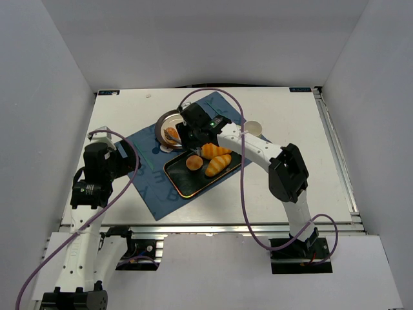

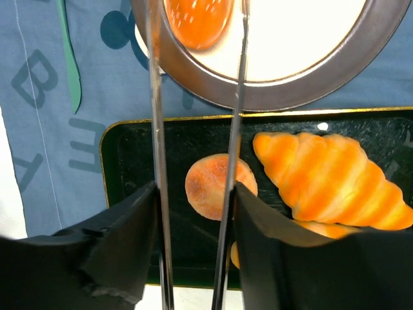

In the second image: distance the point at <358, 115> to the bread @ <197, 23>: 0.16 m
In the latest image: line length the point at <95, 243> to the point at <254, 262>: 0.05 m
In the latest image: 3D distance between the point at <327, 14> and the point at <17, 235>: 0.43 m
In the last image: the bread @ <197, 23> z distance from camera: 0.20 m
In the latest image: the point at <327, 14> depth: 0.21 m
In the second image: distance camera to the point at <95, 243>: 0.07 m
